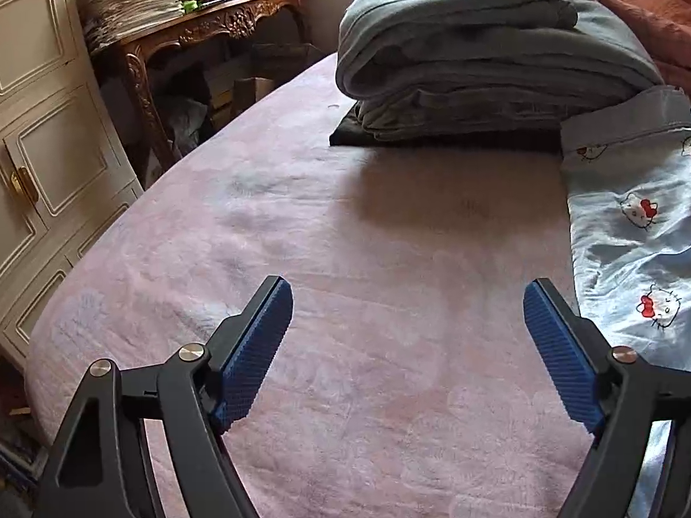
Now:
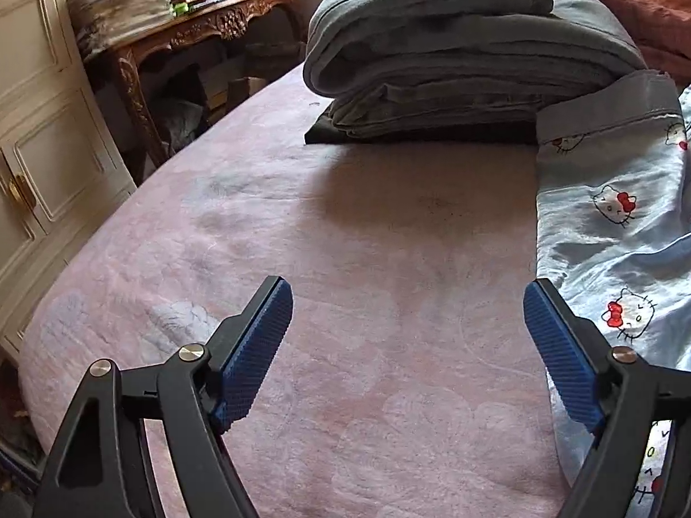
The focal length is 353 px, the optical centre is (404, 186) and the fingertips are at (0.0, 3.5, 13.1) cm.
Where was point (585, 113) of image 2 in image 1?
[608, 125]
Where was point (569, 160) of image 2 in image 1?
[593, 168]
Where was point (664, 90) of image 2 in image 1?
[679, 105]
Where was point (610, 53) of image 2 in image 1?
[630, 68]
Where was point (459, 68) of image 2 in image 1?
[490, 77]
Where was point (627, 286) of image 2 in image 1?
[655, 282]
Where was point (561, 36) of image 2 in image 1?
[585, 50]
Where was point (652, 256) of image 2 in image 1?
[674, 256]
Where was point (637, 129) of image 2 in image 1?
[655, 141]
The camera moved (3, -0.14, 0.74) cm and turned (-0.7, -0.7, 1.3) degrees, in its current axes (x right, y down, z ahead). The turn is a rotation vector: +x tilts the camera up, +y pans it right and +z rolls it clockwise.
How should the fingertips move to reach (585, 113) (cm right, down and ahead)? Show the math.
In image 1: (608, 125)
Lens distortion: too large to triangulate
Depth ≈ 25.1 cm
Right of the camera ≈ 14.5 cm
Down from the camera ≈ -5.8 cm
Offset = (right, down, depth) − fingertips = (14.5, -5.8, 25.1) − (0.0, 3.5, 13.1) = (14.5, -9.3, 12.0) cm
If I closed now, would that point be between the fingertips? no
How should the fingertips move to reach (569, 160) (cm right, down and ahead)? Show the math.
In image 1: (593, 168)
Lens distortion: too large to triangulate
Depth ≈ 24.4 cm
Right of the camera ≈ 12.4 cm
Down from the camera ≈ -2.0 cm
Offset = (right, down, depth) − fingertips = (12.4, -2.0, 24.4) − (0.0, 3.5, 13.1) = (12.4, -5.5, 11.3) cm
If I closed now, would that point be between the fingertips? no
